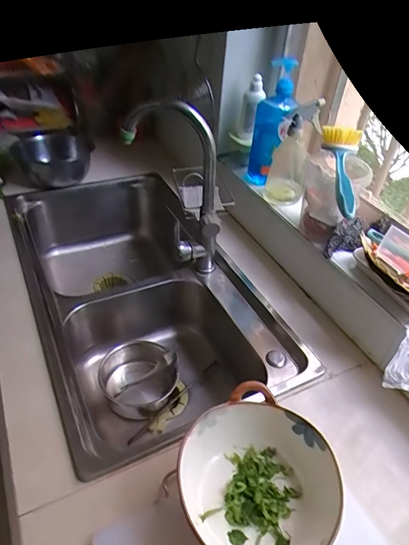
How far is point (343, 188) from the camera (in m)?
0.64
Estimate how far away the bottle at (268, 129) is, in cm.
91.6
